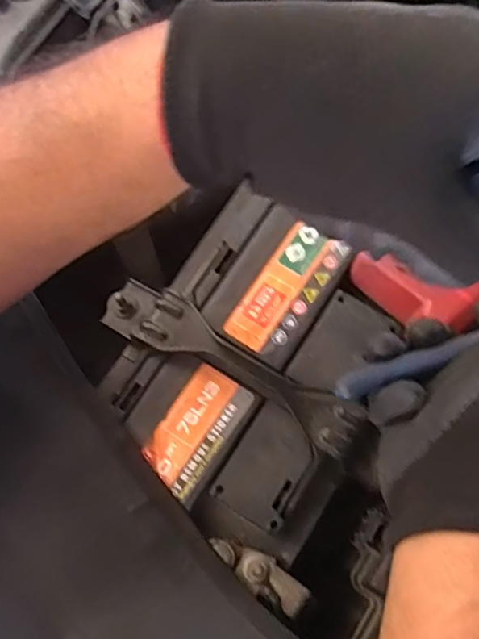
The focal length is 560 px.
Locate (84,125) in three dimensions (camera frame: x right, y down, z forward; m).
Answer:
(-0.050, -0.061, 0.190)

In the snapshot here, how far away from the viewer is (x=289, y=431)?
353 mm

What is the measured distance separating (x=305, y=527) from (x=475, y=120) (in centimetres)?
25.6

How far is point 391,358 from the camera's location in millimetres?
296

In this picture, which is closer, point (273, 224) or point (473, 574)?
point (473, 574)

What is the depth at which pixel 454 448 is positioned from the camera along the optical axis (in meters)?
0.224

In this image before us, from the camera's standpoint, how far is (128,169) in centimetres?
20.1

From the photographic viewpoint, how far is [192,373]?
36.4 centimetres

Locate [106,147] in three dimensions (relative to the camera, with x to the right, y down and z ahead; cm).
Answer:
(-4.4, -5.5, 19.4)

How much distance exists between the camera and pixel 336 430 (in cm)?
34.4

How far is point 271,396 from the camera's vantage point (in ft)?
1.171

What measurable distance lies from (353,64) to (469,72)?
0.036 metres

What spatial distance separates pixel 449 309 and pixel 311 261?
0.096m

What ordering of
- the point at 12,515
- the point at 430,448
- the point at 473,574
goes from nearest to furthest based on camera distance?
the point at 473,574, the point at 430,448, the point at 12,515

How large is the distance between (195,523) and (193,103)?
243 mm

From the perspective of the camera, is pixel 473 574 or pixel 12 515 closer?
pixel 473 574

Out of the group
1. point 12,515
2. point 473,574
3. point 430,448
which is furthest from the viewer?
point 12,515

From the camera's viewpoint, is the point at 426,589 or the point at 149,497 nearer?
the point at 426,589

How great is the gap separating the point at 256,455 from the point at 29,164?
218 millimetres

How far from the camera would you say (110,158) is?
7.76 inches

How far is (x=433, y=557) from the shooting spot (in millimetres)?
211

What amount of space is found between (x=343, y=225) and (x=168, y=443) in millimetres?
208

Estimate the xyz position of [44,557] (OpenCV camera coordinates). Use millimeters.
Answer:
(-112, 139, 307)
